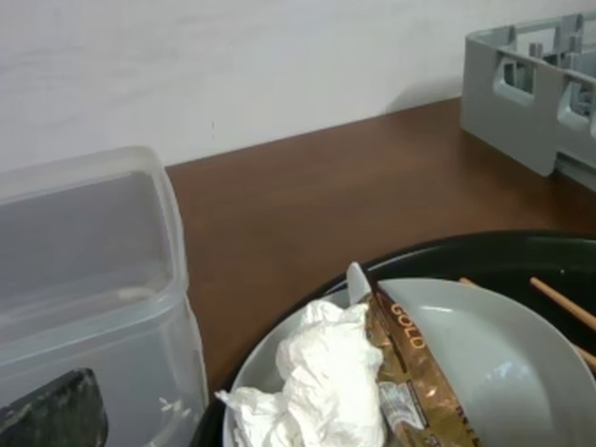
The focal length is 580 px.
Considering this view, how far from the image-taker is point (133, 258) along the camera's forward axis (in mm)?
438

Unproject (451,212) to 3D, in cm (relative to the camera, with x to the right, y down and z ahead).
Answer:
(13.2, -0.9, 47.8)

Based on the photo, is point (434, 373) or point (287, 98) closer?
point (434, 373)

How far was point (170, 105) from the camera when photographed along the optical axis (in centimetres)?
60.5

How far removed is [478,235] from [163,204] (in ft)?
0.710

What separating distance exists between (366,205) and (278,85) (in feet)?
0.657

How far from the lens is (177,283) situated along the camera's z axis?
26.4cm

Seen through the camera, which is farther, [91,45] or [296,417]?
[91,45]

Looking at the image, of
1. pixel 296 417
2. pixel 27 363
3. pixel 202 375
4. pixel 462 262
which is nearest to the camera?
pixel 27 363

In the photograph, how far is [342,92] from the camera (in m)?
0.661

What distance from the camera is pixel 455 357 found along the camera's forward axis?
32.9cm

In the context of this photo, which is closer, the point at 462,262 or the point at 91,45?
the point at 462,262

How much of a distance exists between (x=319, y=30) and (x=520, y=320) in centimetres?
41.2

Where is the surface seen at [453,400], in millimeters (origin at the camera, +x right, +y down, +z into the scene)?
(80, 90, 288)

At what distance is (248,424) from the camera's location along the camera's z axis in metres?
0.276

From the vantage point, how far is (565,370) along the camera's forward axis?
0.292 m

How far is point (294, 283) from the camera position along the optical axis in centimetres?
42.7

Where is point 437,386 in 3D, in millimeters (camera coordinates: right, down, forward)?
(73, 84, 294)

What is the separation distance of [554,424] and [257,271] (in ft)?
0.790

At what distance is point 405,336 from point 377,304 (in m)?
0.026

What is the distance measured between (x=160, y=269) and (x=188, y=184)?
0.168m

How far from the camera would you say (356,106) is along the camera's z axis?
0.675 meters

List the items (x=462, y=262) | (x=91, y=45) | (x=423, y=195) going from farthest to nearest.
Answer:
(x=91, y=45) > (x=423, y=195) > (x=462, y=262)
